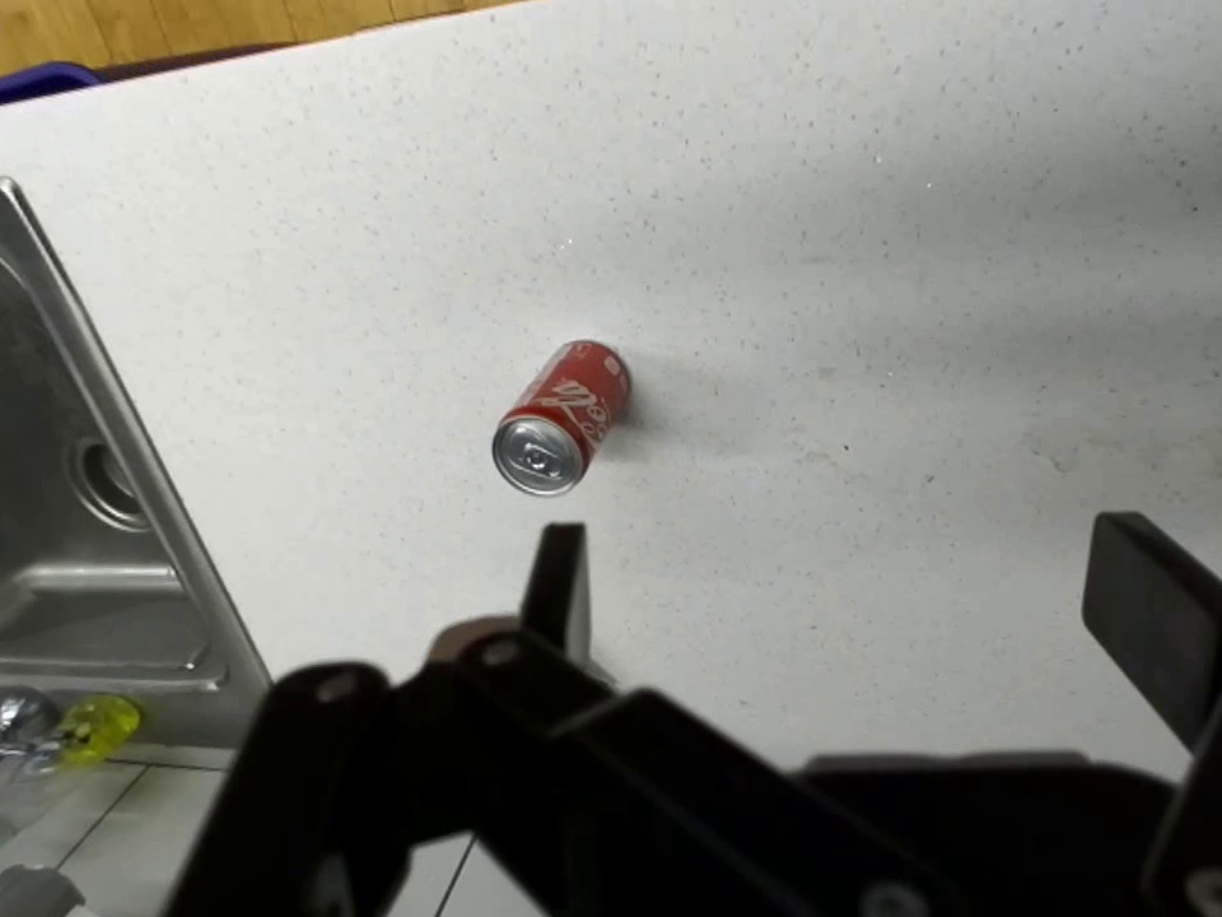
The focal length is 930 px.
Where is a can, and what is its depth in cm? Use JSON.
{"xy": [567, 412], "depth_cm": 53.1}
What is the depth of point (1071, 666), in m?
0.633
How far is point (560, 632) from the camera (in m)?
0.130
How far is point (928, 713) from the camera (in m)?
0.683
